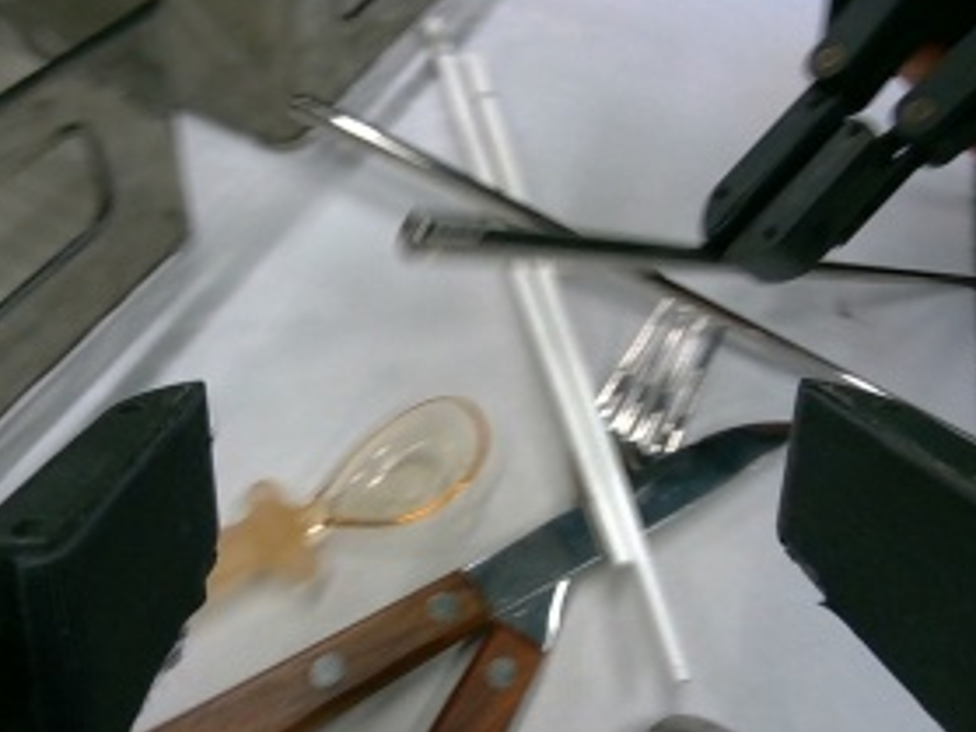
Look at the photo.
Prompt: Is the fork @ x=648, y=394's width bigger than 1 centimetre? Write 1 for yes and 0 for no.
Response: 1

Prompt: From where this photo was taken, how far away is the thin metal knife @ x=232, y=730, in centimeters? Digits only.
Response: 14.7

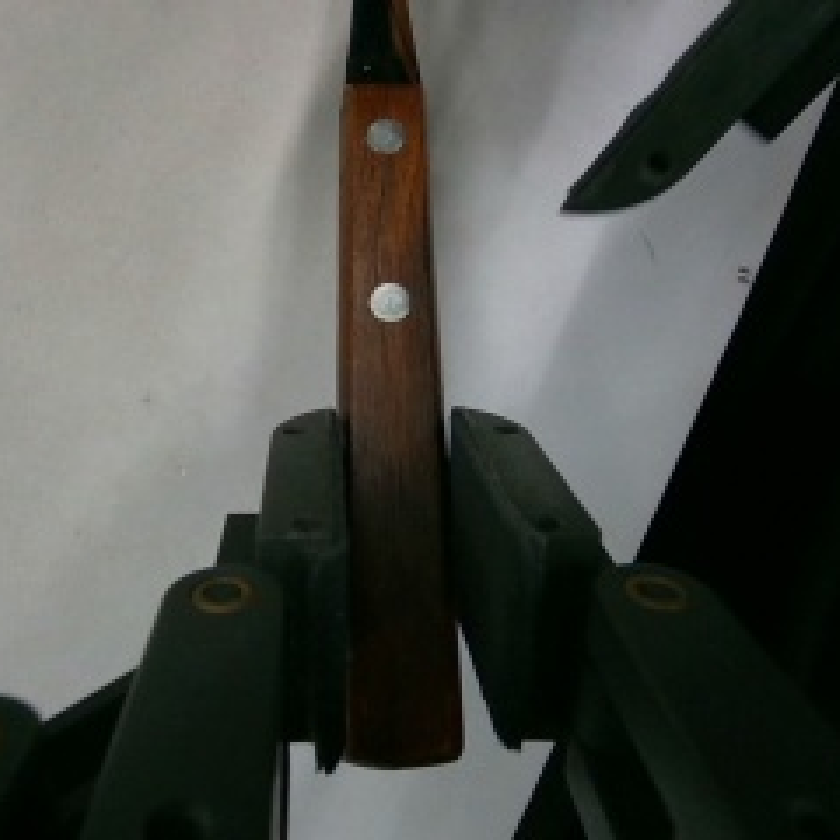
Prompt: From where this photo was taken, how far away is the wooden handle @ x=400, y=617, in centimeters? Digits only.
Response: 8.4

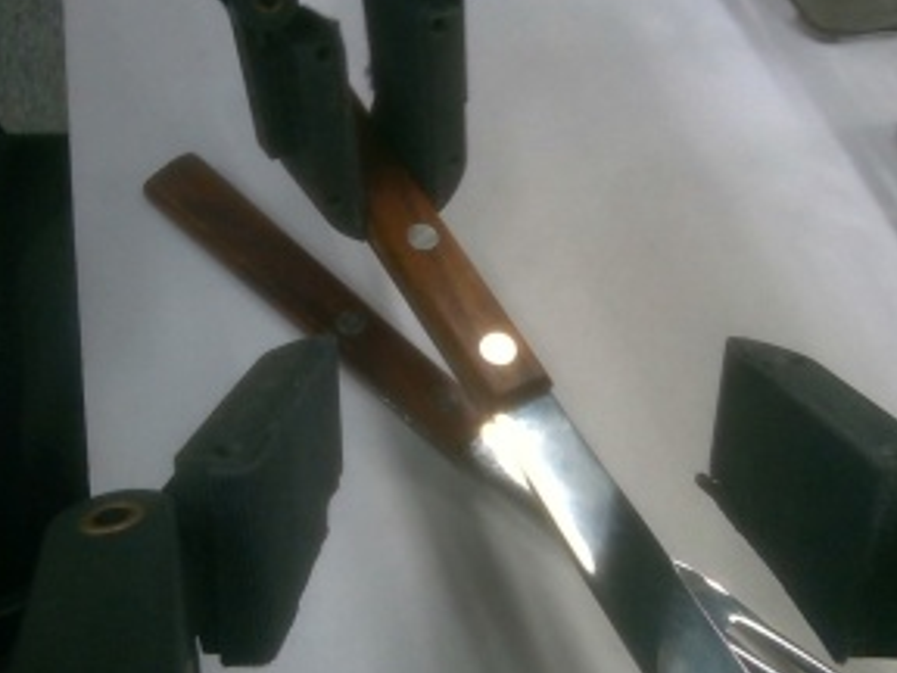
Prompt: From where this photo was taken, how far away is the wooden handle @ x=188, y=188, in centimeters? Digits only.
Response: 15.8

